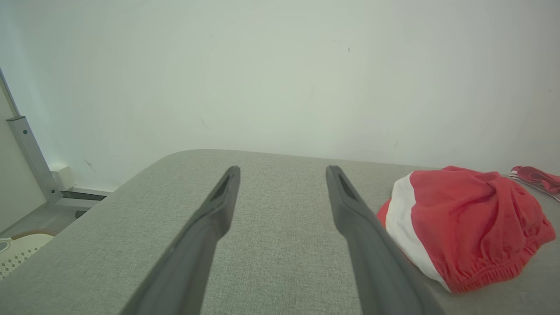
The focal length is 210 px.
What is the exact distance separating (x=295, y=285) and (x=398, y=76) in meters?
0.568

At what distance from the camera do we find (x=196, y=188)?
35.5cm

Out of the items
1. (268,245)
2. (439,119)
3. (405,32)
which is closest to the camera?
(268,245)

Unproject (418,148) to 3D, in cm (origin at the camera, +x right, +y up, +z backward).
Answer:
(40.9, 5.4, -62.1)

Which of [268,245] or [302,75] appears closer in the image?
[268,245]

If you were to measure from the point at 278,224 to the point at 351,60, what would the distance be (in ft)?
1.554

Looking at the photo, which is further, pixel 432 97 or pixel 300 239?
pixel 432 97

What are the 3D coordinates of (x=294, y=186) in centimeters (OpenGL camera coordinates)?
(2.4, -3.4, -35.9)

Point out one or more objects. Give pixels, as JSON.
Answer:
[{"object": "metal post", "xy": [26, 153]}]

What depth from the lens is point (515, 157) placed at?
23.84 inches

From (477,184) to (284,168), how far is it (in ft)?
0.950

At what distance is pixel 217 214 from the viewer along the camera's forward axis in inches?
3.18

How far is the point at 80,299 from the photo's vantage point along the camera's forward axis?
0.195 metres

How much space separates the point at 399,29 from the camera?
50.4 cm

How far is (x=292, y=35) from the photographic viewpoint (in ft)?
1.742

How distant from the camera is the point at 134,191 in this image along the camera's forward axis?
35.3 cm

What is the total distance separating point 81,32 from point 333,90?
2.370 feet

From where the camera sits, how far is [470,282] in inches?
7.44
